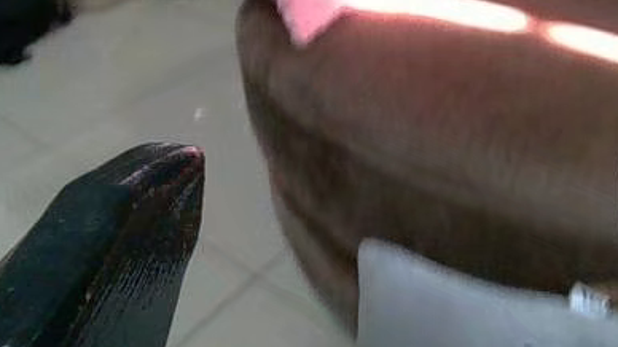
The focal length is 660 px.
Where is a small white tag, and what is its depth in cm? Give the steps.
Position in the image: (590, 303)
Edges: (571, 295), (607, 311)
Size in the image = sqrt((607 - 571)^2 + (311 - 295)^2) = 39 px
Physical size ≈ 2.9 cm
Distance from the camera = focal length * physical size / size in the image = 660 * 2.9 / 39 = 49.1 cm
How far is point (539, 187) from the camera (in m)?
0.498
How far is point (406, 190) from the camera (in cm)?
55.7
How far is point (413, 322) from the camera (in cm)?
52.8
